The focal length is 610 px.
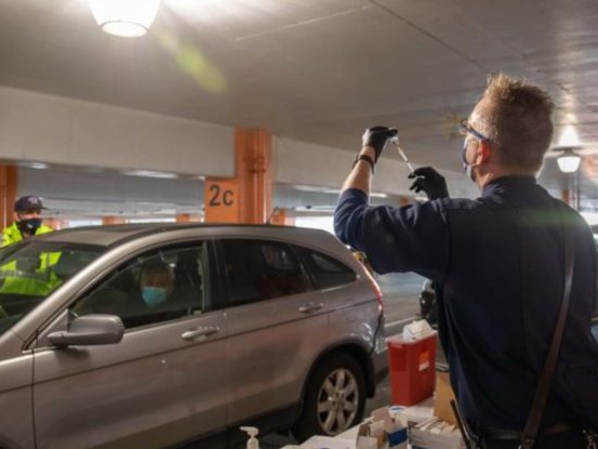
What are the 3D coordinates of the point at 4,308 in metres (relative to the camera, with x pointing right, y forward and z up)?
(-1.58, 3.45, -0.46)

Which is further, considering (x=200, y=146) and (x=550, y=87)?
(x=200, y=146)

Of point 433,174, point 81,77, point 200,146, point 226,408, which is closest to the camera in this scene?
point 433,174

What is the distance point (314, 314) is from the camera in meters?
4.52

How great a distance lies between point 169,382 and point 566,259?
8.55 feet

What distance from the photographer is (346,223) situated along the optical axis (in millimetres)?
1687

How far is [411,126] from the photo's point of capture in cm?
931

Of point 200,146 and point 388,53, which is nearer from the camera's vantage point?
point 388,53

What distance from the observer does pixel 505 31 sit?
495cm

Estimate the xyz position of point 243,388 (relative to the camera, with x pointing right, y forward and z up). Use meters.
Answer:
(-0.35, 3.98, -1.06)

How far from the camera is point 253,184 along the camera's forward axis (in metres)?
9.94

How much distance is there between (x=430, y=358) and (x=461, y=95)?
482cm

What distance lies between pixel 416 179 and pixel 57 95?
6.49m

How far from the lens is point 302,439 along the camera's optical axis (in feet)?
14.5

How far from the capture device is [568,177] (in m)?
17.2

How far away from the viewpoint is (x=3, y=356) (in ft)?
10.0

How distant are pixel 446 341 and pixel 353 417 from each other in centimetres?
327

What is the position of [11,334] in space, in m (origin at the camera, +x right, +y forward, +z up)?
(-1.41, 3.14, -0.54)

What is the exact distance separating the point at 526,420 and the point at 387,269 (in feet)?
1.78

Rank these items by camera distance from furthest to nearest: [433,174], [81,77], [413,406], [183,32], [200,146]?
[200,146], [81,77], [183,32], [413,406], [433,174]

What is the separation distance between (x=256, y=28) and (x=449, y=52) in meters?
1.81

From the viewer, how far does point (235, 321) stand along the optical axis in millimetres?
4009

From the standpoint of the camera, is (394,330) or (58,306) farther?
(394,330)
